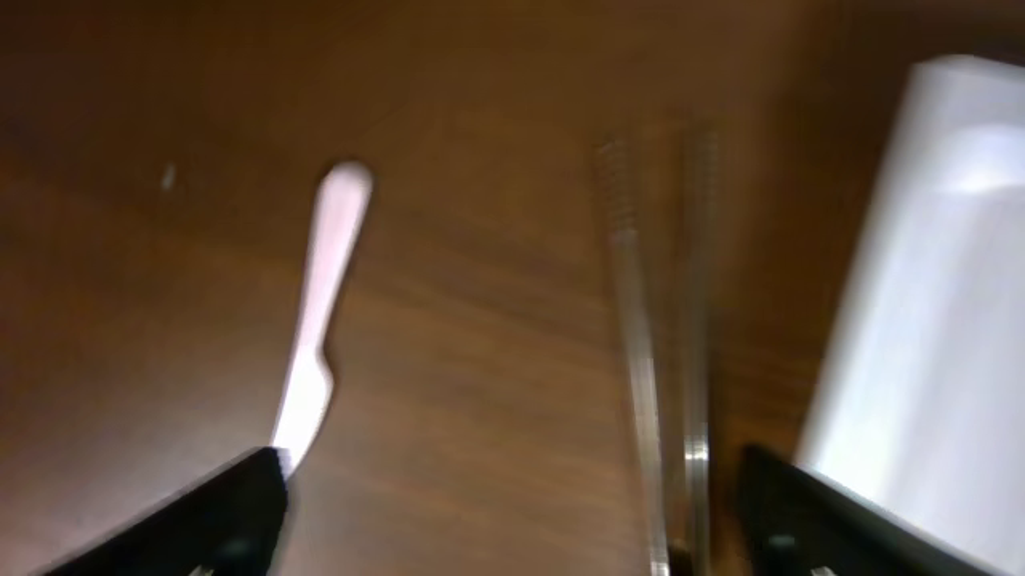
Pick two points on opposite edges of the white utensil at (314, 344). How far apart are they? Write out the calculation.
Actual size: about 16.5 cm
Edges: (289, 476), (349, 164)
Size in pixels = sqrt((349 - 289)^2 + (476 - 164)^2) = 318 px
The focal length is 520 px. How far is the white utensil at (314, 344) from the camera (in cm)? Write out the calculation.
Depth = focal length * actual size / size in pixels = 520 * 16.5 / 318 = 27.0 cm
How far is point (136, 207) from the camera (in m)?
0.265
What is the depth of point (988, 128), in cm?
19.9
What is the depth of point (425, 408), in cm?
26.2
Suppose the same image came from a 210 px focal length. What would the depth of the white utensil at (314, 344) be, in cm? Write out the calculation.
Depth = focal length * actual size / size in pixels = 210 * 16.5 / 318 = 10.9 cm
